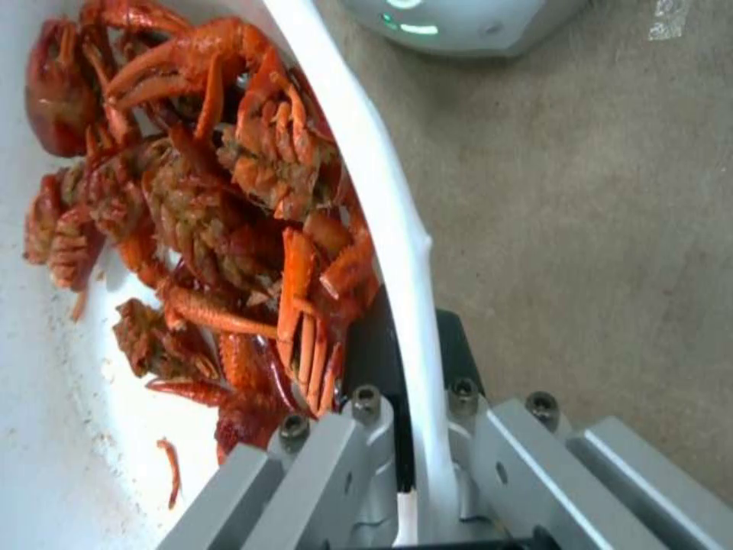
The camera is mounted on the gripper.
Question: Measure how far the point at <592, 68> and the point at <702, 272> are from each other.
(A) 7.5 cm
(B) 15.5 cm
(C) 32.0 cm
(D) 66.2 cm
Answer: (C) 32.0 cm

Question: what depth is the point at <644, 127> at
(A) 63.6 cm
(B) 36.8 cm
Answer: (A) 63.6 cm

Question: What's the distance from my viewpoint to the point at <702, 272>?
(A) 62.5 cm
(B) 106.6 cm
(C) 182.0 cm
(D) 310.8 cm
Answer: (A) 62.5 cm

